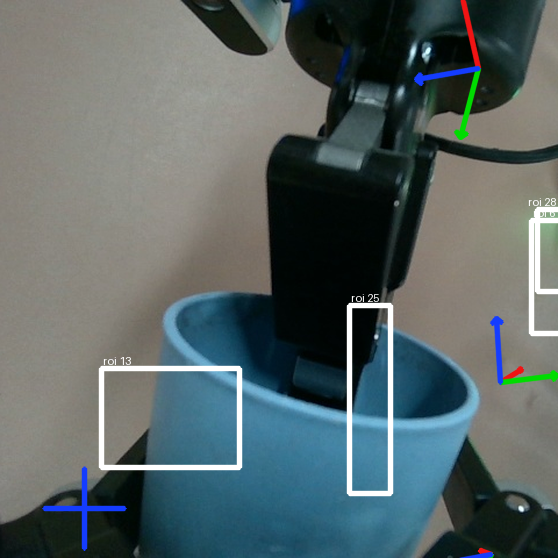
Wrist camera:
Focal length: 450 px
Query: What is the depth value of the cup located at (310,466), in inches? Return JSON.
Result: {"value_in": 3.8}
